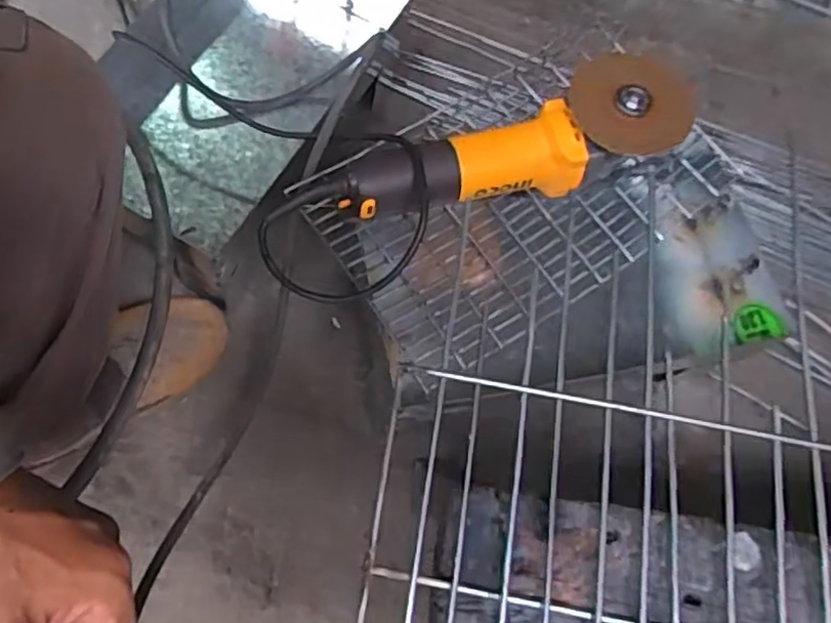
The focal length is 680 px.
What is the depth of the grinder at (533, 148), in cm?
57.0
